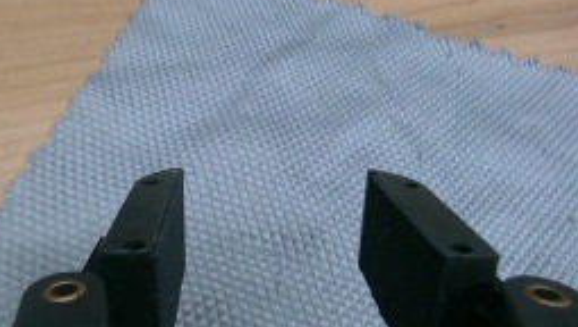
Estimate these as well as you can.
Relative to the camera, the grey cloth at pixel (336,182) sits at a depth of 17 centimeters.
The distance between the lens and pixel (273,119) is 18 centimeters.
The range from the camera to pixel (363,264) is 11 centimeters.
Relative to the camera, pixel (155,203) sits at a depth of 9 centimeters.
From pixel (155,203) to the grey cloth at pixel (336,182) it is 9 centimeters.
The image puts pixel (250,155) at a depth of 17 centimeters.
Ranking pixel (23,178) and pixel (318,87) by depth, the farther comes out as pixel (318,87).
